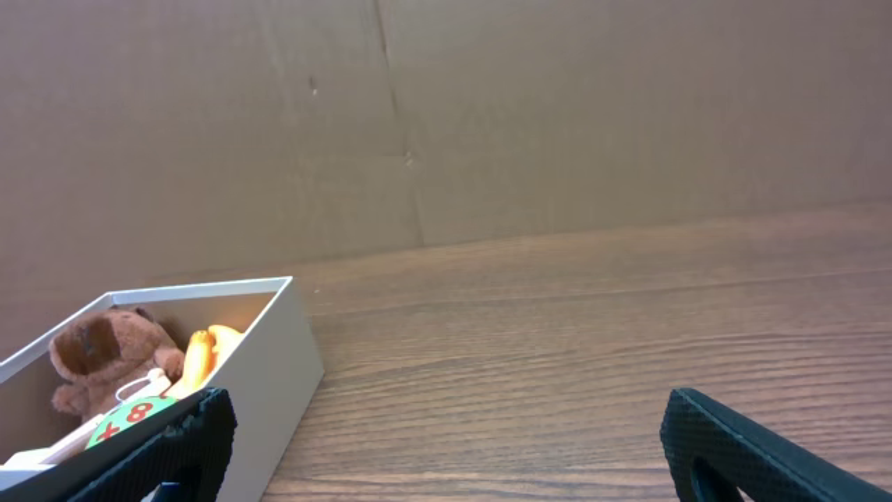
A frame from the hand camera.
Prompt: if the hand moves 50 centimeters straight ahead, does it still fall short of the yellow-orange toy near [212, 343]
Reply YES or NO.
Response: NO

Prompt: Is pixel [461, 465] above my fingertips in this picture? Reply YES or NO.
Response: NO

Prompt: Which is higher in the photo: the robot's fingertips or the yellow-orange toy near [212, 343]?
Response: the yellow-orange toy near [212, 343]

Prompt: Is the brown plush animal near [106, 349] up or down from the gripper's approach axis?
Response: down

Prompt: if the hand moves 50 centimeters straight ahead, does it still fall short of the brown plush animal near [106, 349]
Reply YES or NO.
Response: NO

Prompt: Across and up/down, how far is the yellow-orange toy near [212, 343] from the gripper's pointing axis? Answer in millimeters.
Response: left 192, down 155

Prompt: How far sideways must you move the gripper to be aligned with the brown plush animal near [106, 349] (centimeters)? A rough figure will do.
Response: left 26

